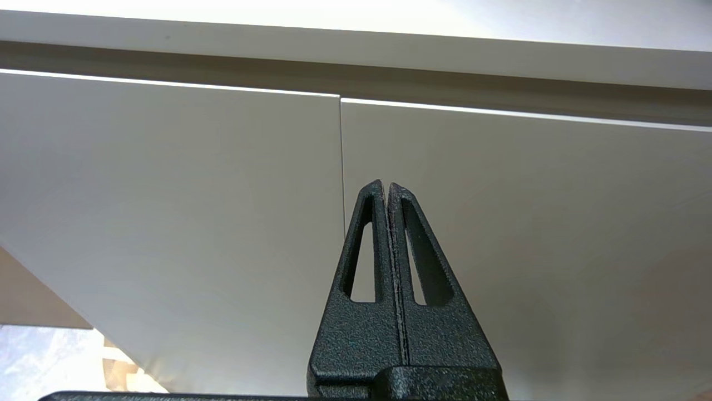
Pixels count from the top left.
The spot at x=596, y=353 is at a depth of 46.1 cm.
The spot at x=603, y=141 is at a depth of 26.2 cm.
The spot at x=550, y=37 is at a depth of 23.2 cm.
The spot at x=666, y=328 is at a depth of 40.1 cm.
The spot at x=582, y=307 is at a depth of 39.8 cm.
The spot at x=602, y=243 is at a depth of 32.8 cm.
